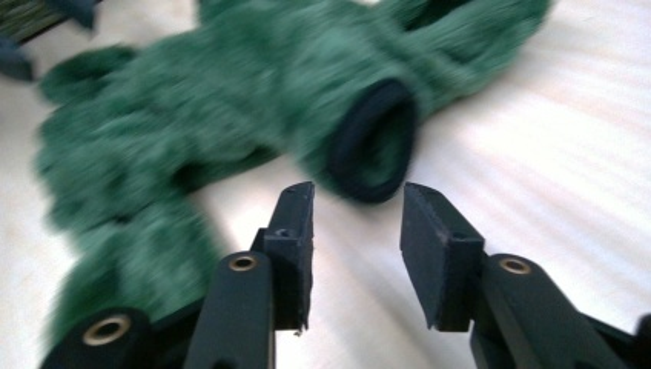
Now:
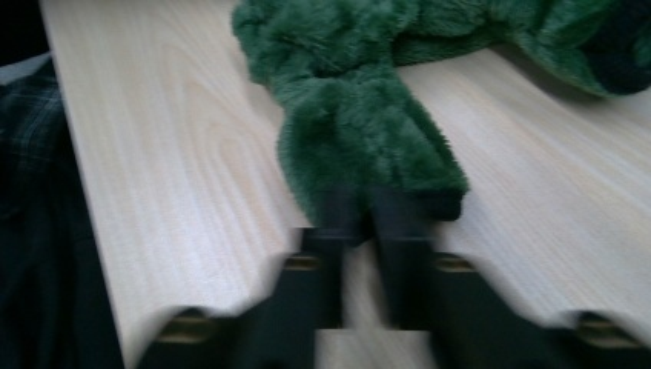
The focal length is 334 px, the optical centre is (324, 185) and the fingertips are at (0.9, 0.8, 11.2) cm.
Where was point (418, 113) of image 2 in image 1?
[200, 248]
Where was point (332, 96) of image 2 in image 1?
[114, 249]
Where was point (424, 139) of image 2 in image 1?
[195, 283]
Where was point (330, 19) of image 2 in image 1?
[103, 173]
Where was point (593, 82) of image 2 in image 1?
[348, 196]
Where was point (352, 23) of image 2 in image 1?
[127, 171]
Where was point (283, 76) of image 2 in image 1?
[78, 227]
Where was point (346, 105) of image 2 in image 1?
[127, 256]
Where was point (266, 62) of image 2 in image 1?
[60, 214]
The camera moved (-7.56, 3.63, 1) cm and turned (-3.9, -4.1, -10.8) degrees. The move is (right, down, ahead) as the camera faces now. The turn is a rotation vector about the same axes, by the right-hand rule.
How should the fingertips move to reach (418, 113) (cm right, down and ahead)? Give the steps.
In image 1: (200, 248)
Lens distortion: small
Without the rotation = (200, 248) rotated by (3.9, 4.1, 10.8) degrees = (220, 202)
Disparity in x = 220 − 418 = -198 px
Pixels from centre = 220 − 324 = -104 px
Depth = (focal length × move right − pixels from centre × move ahead) / disparity = (334 × (-7.56) − (-104) × 1) / (-198) = (-2525.04 − (-104)) / (-198) = -2421.04 / (-198) = 12.2 cm
Right of the camera = (x − centre x) × depth / focal length = (418 − 324) × 12.2 / 334 = 3.4 cm
Down from the camera = (y − centre y) × depth / focal length = (113 − 185) × 12.2 / 334 = -2.6 cm
Offset = (right, down, depth) − fingertips = (3.4, -2.6, 12.2) − (0.9, 0.8, 11.2) = (2.5, -3.4, 1.0) cm
Is that point where the fingertips would close? no
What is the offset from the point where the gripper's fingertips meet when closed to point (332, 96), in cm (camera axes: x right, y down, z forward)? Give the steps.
In image 1: (114, 249)
Lens distortion: small
Without the rotation = (114, 249) rotated by (3.9, 4.1, 10.8) degrees = (141, 187)
Disparity in x = 141 − 332 = -191 px
Pixels from centre = 141 − 324 = -183 px
Depth = (focal length × move right − pixels from centre × move ahead) / disparity = (334 × (-7.56) − (-183) × 1) / (-191) = (-2525.04 − (-183)) / (-191) = -2342.04 / (-191) = 12.3 cm
Right of the camera = (x − centre x) × depth / focal length = (332 − 324) × 12.3 / 334 = 0.3 cm
Down from the camera = (y − centre y) × depth / focal length = (96 − 185) × 12.3 / 334 = -3.3 cm
Offset = (right, down, depth) − fingertips = (0.3, -3.3, 12.3) − (0.9, 0.8, 11.2) = (-0.6, -4.1, 1.1) cm
Is that point where the fingertips would close? no
